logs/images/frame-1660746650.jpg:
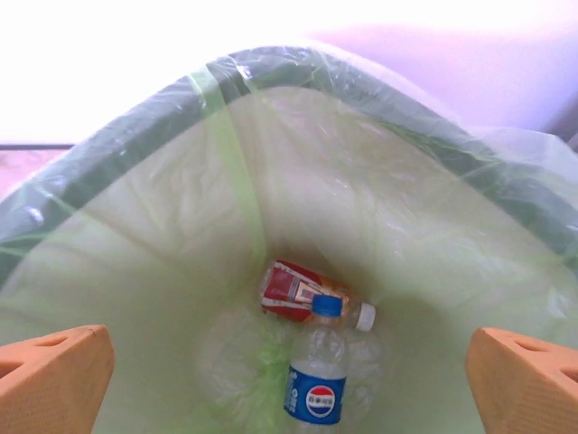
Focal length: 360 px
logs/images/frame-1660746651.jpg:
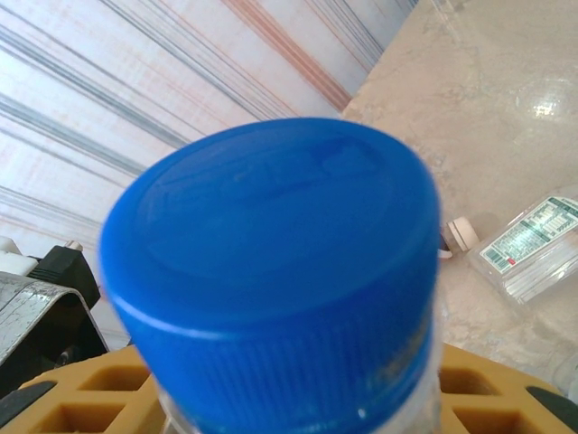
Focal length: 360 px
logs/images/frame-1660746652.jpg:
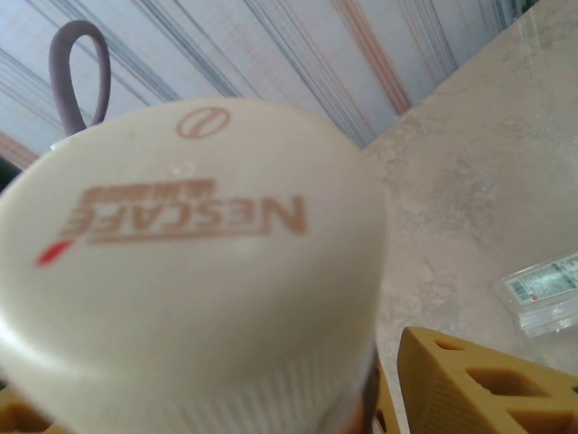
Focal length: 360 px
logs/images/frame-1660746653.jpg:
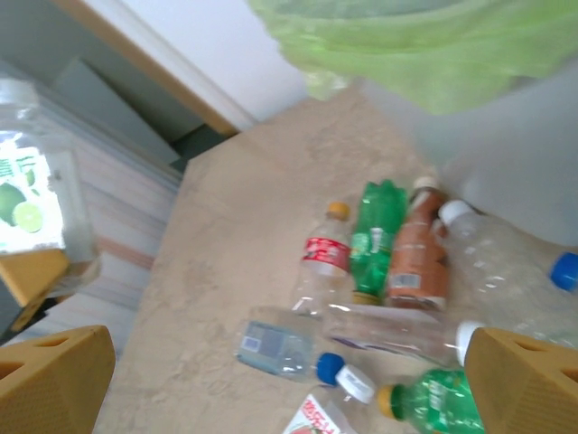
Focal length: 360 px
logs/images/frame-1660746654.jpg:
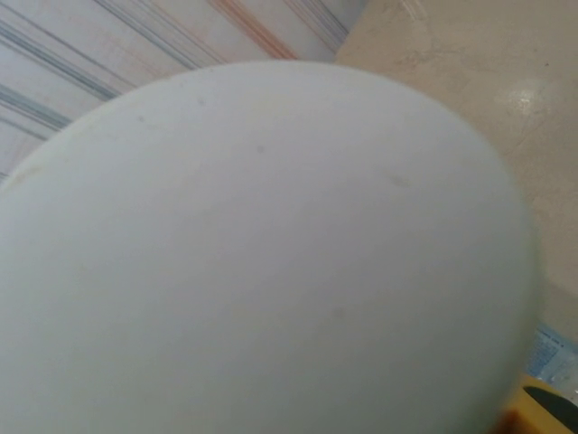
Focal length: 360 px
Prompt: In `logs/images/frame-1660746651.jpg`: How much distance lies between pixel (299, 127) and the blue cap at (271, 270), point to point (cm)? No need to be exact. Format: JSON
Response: {"value_cm": 4}

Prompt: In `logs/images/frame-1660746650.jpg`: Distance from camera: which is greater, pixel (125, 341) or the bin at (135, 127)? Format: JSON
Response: {"value": "pixel (125, 341)"}

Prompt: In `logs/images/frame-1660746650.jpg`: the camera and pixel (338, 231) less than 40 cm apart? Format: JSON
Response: {"value": true}

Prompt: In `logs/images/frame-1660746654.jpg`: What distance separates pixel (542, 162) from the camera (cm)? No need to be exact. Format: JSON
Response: {"value_cm": 32}

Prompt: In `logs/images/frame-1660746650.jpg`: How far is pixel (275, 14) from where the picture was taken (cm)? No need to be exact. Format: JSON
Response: {"value_cm": 37}

